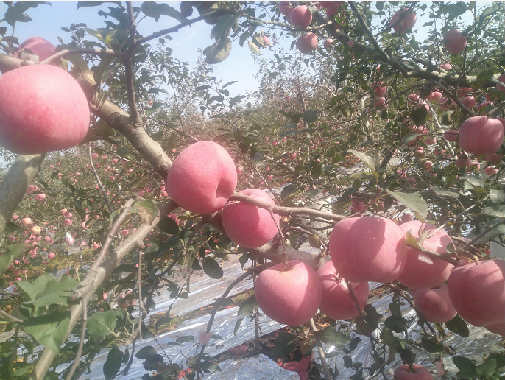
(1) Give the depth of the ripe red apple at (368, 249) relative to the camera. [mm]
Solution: 371 millimetres
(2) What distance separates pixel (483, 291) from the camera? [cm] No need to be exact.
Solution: 37 centimetres
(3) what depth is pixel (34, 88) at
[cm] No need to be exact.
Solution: 33 centimetres
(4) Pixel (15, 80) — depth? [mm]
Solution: 328 millimetres
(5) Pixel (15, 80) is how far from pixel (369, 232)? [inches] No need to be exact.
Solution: 16 inches
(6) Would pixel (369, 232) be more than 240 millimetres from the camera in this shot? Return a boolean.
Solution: True
